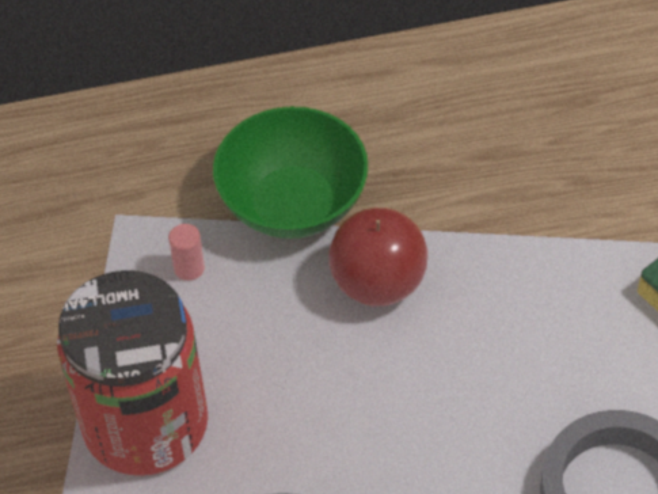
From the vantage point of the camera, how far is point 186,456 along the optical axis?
3.736 ft

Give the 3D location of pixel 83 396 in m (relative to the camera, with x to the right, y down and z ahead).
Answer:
(-0.152, 0.093, 1.068)

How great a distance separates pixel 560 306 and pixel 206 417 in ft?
0.856

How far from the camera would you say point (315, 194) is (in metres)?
1.266

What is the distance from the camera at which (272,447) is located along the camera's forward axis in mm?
1151

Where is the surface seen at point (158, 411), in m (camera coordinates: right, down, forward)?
(-0.106, 0.103, 1.076)

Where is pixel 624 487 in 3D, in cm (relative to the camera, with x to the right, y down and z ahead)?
(19.3, 15.8, 112.6)

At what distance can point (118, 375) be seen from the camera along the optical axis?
1039 mm

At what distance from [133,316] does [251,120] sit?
0.814 ft

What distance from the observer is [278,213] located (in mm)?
1257

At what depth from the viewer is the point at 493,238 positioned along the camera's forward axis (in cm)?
124.4

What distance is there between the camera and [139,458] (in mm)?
1115

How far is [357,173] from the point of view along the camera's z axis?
1248mm

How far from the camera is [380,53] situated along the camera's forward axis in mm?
1350
